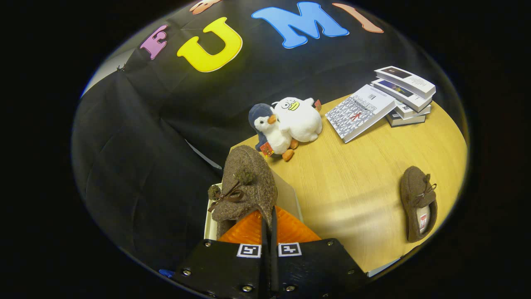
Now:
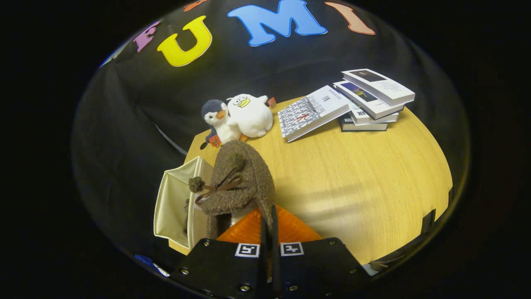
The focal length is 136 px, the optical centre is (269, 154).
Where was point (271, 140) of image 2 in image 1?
[326, 143]
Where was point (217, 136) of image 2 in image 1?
[268, 143]
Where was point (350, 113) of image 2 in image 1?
[396, 108]
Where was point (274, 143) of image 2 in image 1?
[329, 145]
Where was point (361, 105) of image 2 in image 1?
[403, 101]
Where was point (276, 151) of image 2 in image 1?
[334, 153]
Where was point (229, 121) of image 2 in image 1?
[281, 126]
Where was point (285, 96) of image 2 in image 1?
[327, 98]
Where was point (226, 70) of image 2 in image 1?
[262, 74]
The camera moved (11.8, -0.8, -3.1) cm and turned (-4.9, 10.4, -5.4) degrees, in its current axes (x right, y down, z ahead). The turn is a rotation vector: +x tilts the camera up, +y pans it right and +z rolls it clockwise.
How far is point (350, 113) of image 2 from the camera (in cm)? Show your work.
Match in image 1: (396, 108)
Lens distortion: too large to triangulate
Depth by eye: about 36.4 cm
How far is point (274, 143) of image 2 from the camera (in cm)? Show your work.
Match in image 1: (329, 145)
Lens distortion: too large to triangulate
Depth by eye: about 48.7 cm
